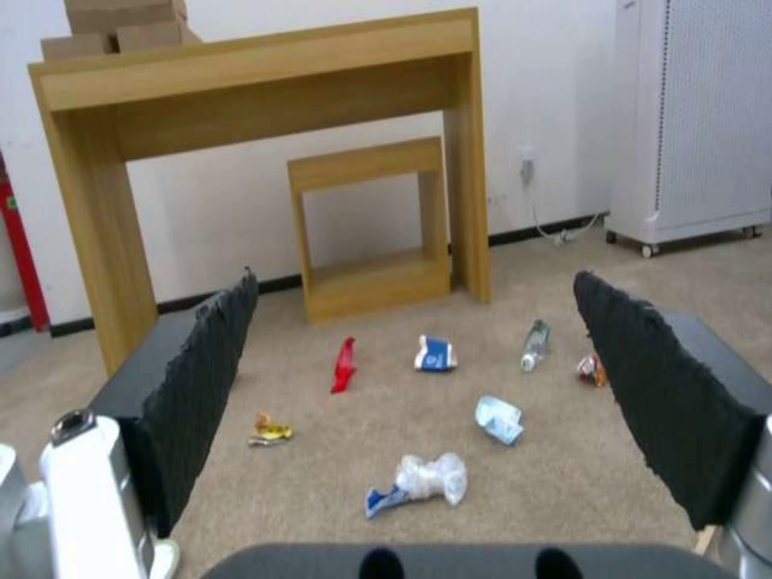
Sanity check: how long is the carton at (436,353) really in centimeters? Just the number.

10.8

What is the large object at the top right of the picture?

A white cabinet-like unit on wheels

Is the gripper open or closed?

The gripper is open, with its two dark fingers wide apart.

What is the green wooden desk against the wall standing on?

The desk is light brown, not green; it stands on a beige floor.

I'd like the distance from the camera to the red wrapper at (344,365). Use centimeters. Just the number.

112.9

